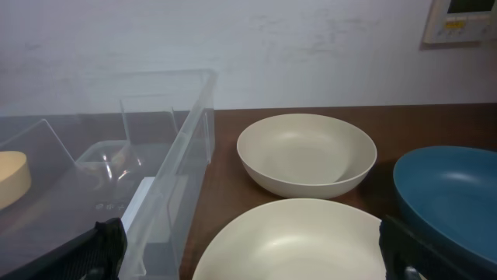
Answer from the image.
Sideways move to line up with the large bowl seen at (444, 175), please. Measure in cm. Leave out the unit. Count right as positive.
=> +27.7
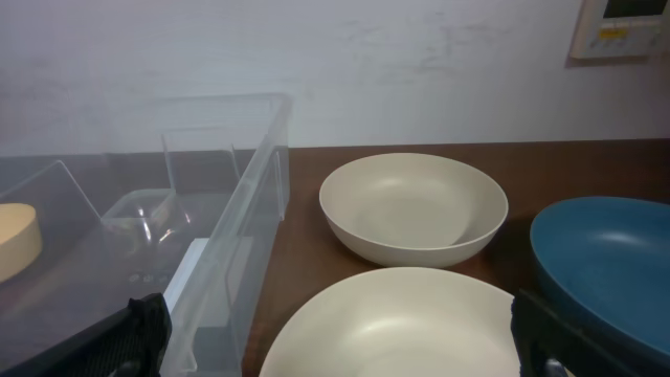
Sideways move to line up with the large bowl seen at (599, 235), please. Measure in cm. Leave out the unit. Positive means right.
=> +27.7
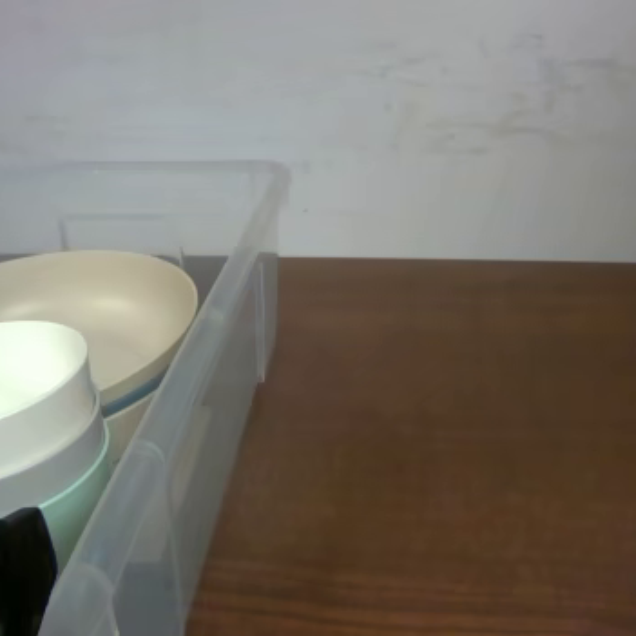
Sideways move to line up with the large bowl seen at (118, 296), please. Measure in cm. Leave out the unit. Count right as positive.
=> -15.9
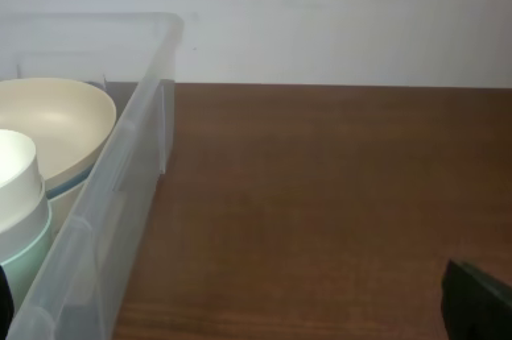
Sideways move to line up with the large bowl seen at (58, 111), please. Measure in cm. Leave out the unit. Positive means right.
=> -15.9
